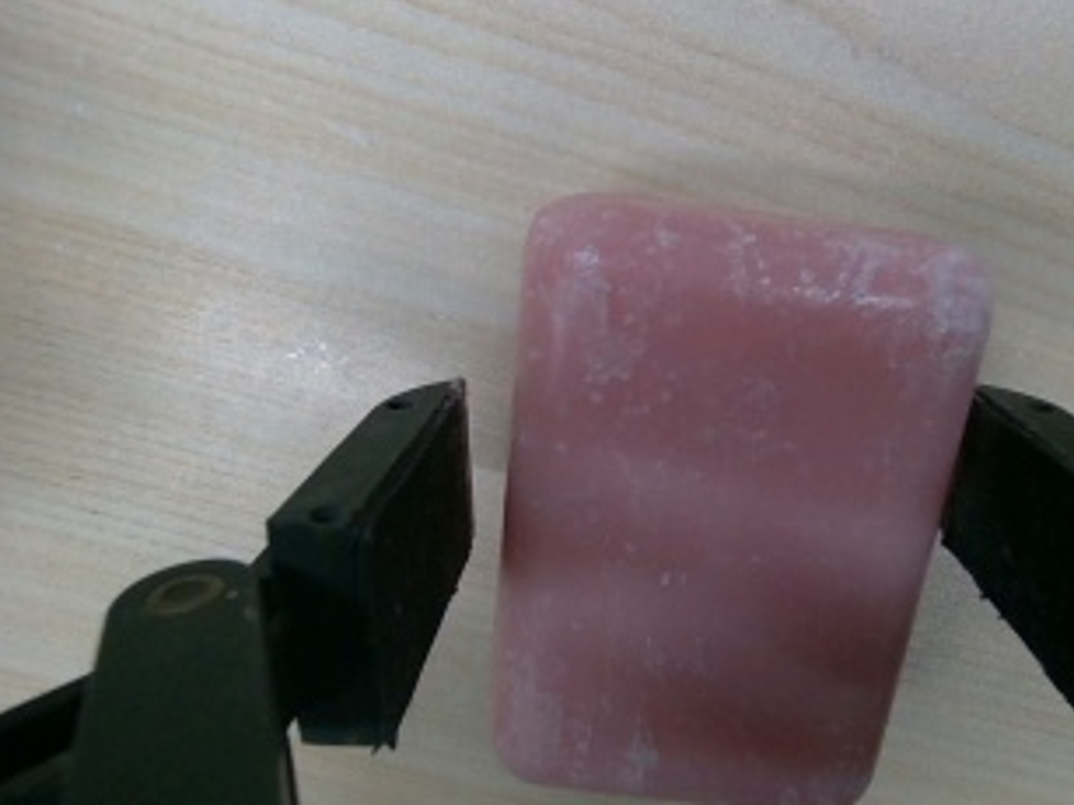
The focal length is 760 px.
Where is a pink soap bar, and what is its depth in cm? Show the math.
Pixel: (753, 344)
Endpoints: (508, 480), (931, 535)
Apparent size = √((931 − 508)² + (535 − 480)²) = 427 px
Physical size ≈ 4.4 cm
Depth = focal length × physical size / apparent size = 760 × 4.4 / 427 = 7.8 cm
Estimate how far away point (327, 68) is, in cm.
10.3
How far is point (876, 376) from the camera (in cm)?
7.4
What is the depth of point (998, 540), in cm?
8.4
